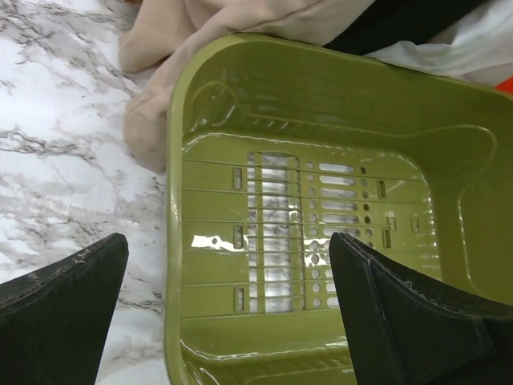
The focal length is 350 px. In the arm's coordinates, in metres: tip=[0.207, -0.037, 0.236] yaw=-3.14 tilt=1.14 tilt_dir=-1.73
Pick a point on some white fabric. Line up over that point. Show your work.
White fabric: at (504, 36)
Spot straight below the gripper: (162, 265)
Gap right in the image ≈ 0.179 m
Gap up in the image ≈ 0.138 m
Image right, in the arm's axes = (cos(yaw), sin(yaw)) = (cos(-3.14), sin(-3.14)) = (-1.000, -0.002)
Image up, in the arm's axes = (-sin(yaw), cos(yaw)) = (0.002, -1.000)
Move = gap right × image right + gap up × image up = 0.179 × (-1.000, -0.002) + 0.138 × (0.002, -1.000) = (-0.179, -0.138) m
Target = tip + move = (0.207, -0.037) + (-0.179, -0.138) = (0.028, -0.175) m
Distance to move = √((-0.179)² + (-0.138)²) = 0.226 m
Lined up before the move (within 0.02 m)? 0.226 ≥ 0.02, so no
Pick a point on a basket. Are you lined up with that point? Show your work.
Basket: at (329, 142)
Spot straight below the gripper: (162, 265)
Gap right in the image ≈ 0.186 m
Gap up in the image ≈ 0.149 m
Image right, in the arm's axes = (cos(yaw), sin(yaw)) = (cos(-3.14), sin(-3.14)) = (-1.000, -0.002)
Image up, in the arm's axes = (-sin(yaw), cos(yaw)) = (0.002, -1.000)
Move = gap right × image right + gap up × image up = 0.186 × (-1.000, -0.002) + 0.149 × (0.002, -1.000) = (-0.186, -0.149) m
Target = tip + move = (0.207, -0.037) + (-0.186, -0.149) = (0.021, -0.186) m
Distance to move = √((-0.186)² + (-0.149)²) = 0.238 m
Lined up (within 0.02 m)? 0.238 ≥ 0.02, so no
